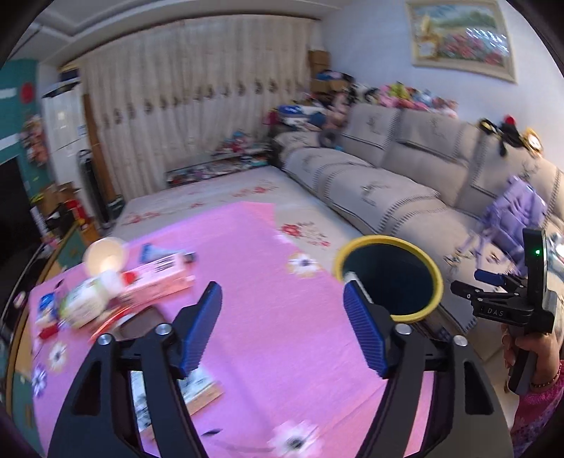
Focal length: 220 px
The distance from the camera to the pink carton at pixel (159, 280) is 0.292 m.
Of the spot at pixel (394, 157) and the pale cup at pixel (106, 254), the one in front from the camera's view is the pale cup at pixel (106, 254).
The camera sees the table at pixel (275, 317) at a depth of 0.277 m.
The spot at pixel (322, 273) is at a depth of 0.343 m.
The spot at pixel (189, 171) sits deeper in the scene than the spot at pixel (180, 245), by 1.922 m.
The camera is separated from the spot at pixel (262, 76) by 2.241 m.
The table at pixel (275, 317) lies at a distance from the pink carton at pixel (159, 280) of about 0.186 m.
